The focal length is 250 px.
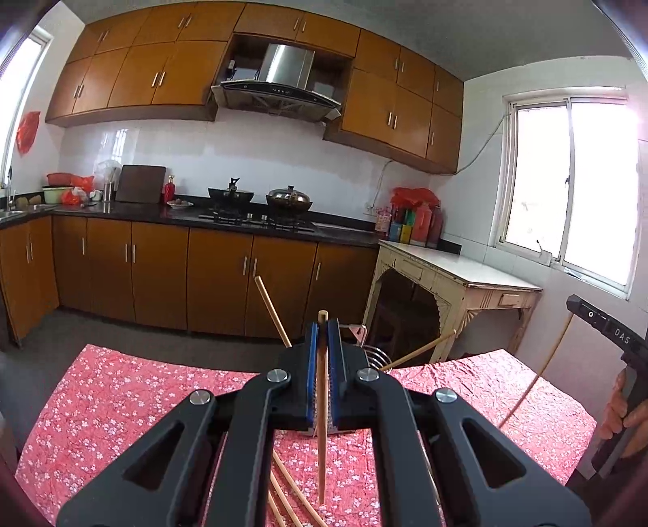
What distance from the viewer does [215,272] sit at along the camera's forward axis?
1.340 m

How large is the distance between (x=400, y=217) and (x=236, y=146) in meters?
1.468

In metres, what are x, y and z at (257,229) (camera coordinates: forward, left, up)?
(1.345, 0.366, 0.190)

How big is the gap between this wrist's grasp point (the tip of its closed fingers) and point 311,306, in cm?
146.7

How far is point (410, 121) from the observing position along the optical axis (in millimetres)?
1603

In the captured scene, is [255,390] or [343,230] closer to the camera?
[255,390]

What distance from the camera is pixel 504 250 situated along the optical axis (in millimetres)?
1434

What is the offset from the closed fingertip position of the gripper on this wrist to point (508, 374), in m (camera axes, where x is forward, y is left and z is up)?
(0.413, -0.557, -0.298)

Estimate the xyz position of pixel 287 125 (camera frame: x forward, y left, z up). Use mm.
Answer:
(1724, 281, 1078)

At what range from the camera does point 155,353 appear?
1.134 metres

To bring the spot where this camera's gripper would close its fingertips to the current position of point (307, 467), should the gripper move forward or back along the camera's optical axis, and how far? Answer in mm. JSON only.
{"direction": "forward", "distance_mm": 130}

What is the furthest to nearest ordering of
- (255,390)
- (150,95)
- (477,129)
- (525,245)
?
(477,129) > (525,245) > (150,95) > (255,390)

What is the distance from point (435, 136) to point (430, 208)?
0.616 metres

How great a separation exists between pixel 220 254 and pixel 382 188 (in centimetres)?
146.9

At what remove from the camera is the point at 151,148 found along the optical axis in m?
1.457

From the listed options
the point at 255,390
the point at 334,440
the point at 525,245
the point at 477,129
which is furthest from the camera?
the point at 477,129

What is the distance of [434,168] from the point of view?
1.927m

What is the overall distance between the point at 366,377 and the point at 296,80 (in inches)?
72.12

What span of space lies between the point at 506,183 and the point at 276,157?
1.769 m

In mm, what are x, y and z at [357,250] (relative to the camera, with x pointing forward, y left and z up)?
(1550, -209, 80)

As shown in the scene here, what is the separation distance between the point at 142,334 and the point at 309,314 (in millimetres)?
1126

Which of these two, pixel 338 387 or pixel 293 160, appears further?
pixel 293 160

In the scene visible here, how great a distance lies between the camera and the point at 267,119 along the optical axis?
1669 millimetres

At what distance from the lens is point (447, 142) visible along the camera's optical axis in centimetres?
174.5

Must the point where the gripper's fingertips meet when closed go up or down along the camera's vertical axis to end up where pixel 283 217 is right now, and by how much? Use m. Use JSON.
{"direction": "up", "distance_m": 0.341}

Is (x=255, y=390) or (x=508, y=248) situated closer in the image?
(x=255, y=390)

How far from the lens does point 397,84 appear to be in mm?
1488
